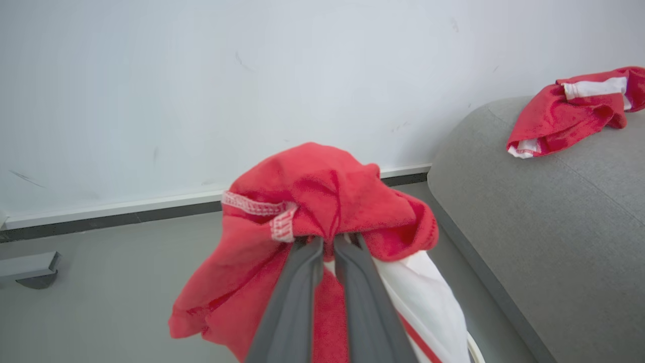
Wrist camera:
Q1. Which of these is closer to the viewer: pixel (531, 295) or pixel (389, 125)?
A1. In this photo, of pixel (531, 295) and pixel (389, 125), the one closer to the camera is pixel (531, 295).

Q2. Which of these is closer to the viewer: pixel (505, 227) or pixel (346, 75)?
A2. In this photo, of pixel (505, 227) and pixel (346, 75), the one closer to the camera is pixel (505, 227).

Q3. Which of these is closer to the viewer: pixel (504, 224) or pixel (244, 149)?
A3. In this photo, of pixel (504, 224) and pixel (244, 149), the one closer to the camera is pixel (504, 224).

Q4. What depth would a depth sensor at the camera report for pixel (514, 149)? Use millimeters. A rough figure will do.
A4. From where the picture was taken, pixel (514, 149) is about 400 millimetres away.

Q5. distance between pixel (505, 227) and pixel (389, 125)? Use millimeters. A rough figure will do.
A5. Between pixel (505, 227) and pixel (389, 125), the distance is 341 millimetres.

